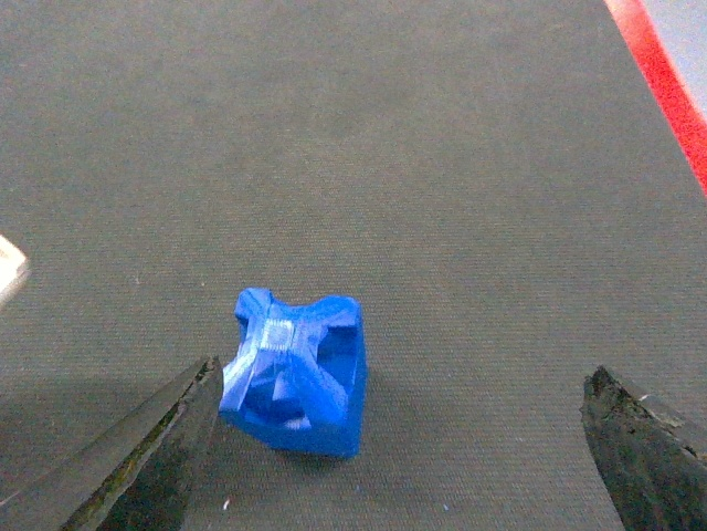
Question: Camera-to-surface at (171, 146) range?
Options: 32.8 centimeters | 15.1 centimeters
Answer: 32.8 centimeters

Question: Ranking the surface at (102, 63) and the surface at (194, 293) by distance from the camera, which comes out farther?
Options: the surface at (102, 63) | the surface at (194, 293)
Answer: the surface at (102, 63)

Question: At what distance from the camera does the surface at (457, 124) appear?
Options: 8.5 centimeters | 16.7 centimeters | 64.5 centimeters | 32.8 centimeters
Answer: 32.8 centimeters

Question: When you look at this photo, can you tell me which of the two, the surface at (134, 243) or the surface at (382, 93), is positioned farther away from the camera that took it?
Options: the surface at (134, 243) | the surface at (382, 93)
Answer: the surface at (382, 93)

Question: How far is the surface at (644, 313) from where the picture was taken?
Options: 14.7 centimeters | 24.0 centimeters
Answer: 24.0 centimeters

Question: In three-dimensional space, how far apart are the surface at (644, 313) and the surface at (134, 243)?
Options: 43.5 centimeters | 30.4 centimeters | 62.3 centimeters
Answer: 30.4 centimeters

